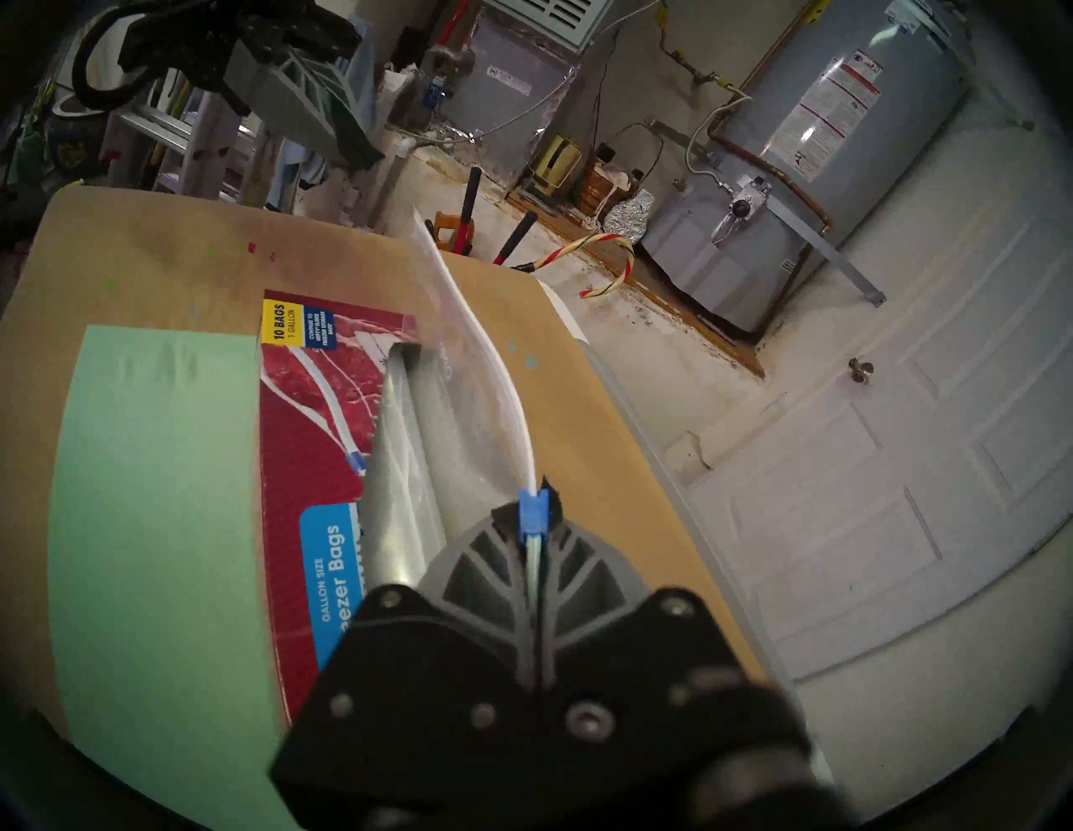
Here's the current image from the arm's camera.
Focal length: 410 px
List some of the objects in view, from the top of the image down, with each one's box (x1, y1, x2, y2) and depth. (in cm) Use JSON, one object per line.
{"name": "gray water heater", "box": [642, 0, 973, 335], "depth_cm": 102.5}
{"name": "crumpled aluminum foil", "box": [604, 189, 654, 244], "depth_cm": 149.6}

